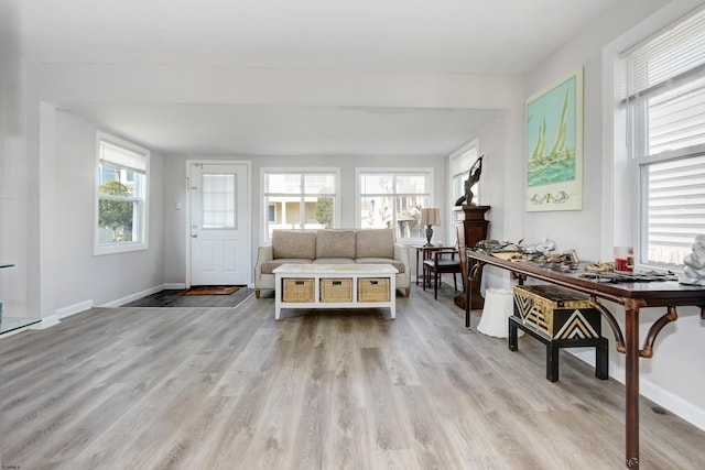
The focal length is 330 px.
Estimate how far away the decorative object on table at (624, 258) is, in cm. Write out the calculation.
Endpoints: (624, 246), (624, 271)
Real size ≈ 13.3 cm
Size in the image = 271 - 246 = 25 px
Distance from the camera = focal length * real size / size in the image = 330 * 13.3 / 25 = 175.6 cm
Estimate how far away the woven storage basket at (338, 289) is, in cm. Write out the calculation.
Endpoints: (319, 290), (352, 290)
Real size ≈ 33.8 cm
Size in the image = 352 - 319 = 33 px
Distance from the camera = focal length * real size / size in the image = 330 * 33.8 / 33 = 338.0 cm
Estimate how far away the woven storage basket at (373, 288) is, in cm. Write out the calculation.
Endpoints: (357, 290), (390, 290)
Real size ≈ 33.7 cm
Size in the image = 390 - 357 = 33 px
Distance from the camera = focal length * real size / size in the image = 330 * 33.7 / 33 = 337.0 cm
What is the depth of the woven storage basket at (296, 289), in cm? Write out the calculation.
Endpoints: (282, 290), (314, 290)
Real size ≈ 33.7 cm
Size in the image = 314 - 282 = 32 px
Distance from the camera = focal length * real size / size in the image = 330 * 33.7 / 32 = 347.5 cm
